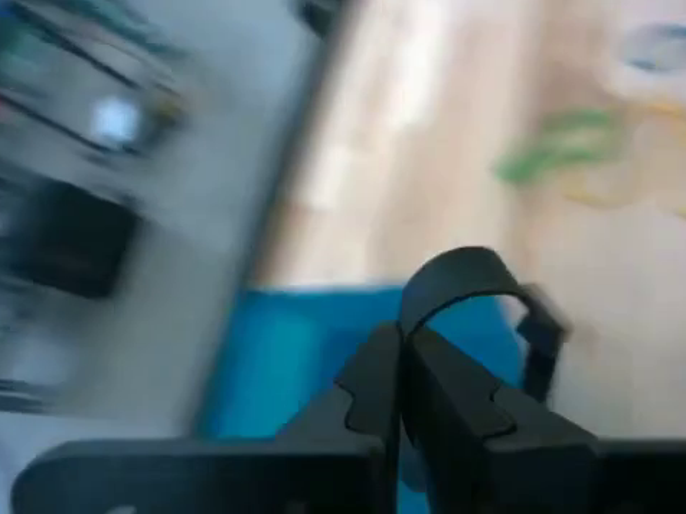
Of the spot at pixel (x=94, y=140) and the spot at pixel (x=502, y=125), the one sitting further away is the spot at pixel (x=94, y=140).
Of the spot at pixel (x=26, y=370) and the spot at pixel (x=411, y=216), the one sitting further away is the spot at pixel (x=26, y=370).
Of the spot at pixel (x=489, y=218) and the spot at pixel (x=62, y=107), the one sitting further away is the spot at pixel (x=62, y=107).
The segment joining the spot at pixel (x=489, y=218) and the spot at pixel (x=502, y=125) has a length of 0.07 m.
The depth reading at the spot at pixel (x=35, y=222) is 2.17 m.
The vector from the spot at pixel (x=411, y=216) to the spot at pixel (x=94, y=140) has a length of 2.91 m.
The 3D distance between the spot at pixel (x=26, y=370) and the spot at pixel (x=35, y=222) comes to 1.20 m.
